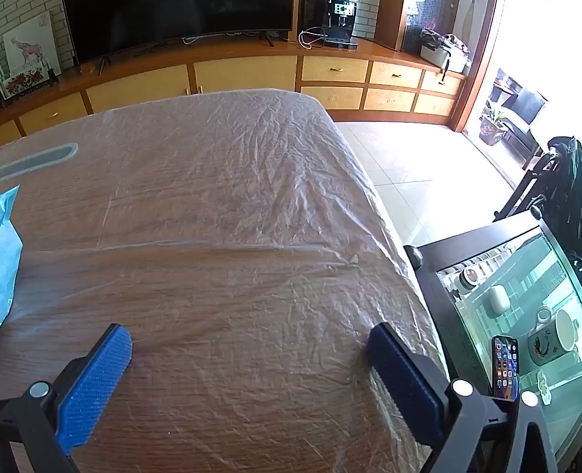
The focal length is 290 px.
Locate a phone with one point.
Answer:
(505, 368)

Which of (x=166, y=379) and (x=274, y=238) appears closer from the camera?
(x=166, y=379)

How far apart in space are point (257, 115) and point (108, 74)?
1.378 m

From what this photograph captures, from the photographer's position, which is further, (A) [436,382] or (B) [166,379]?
(B) [166,379]

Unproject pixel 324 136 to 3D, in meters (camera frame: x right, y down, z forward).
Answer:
(0.027, -0.076, 0.211)

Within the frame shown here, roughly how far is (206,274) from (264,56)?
1.483 meters

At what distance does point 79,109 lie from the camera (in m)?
1.082

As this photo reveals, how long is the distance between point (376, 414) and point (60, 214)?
0.683 ft

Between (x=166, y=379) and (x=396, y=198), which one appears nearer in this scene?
(x=166, y=379)

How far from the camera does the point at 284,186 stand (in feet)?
0.559

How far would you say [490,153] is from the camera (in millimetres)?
1825

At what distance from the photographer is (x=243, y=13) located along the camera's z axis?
1.182 m

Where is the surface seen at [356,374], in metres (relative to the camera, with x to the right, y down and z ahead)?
(0.029, 0.056, 0.107)

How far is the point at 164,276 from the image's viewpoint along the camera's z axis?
12.4 cm

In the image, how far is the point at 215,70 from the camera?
48.93 inches

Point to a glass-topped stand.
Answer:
(523, 309)

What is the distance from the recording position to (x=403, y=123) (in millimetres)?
1848

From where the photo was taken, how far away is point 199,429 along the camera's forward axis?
0.281ft

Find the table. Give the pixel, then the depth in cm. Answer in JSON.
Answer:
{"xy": [242, 238], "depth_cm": 14.3}

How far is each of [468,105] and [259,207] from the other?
2.395 metres
